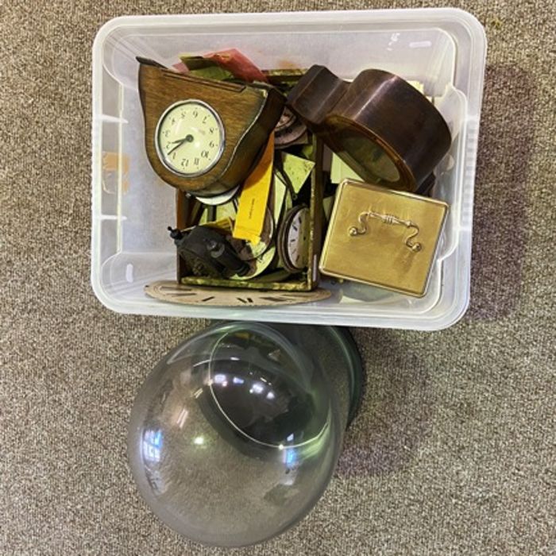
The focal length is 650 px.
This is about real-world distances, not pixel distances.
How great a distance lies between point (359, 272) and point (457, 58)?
0.28m

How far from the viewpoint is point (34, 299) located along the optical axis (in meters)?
1.03

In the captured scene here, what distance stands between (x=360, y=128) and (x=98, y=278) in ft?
1.22

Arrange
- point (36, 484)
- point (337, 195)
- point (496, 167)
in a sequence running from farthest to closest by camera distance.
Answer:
1. point (36, 484)
2. point (496, 167)
3. point (337, 195)

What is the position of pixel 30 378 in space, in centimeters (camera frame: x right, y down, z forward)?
(-39, 16, 104)

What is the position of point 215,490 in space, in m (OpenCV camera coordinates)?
(-0.07, 0.23, 0.70)

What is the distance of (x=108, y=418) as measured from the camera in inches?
40.3

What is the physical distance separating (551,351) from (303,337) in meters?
0.34

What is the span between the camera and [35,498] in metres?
1.06

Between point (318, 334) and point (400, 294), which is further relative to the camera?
point (318, 334)

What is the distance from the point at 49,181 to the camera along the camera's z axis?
1.02m

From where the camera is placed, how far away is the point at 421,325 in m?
0.74

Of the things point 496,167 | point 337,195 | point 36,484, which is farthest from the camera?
point 36,484

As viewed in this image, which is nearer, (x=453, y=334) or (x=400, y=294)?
(x=400, y=294)

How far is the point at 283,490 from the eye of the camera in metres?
0.73

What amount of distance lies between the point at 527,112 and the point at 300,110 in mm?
349

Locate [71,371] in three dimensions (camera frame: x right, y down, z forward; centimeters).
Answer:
(-33, 15, 103)

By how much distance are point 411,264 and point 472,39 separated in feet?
0.87

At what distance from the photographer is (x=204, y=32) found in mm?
800

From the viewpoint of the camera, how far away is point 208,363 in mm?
764

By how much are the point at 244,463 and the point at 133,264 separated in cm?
32

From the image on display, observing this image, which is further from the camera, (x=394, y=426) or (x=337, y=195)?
(x=394, y=426)

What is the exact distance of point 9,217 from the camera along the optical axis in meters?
1.03
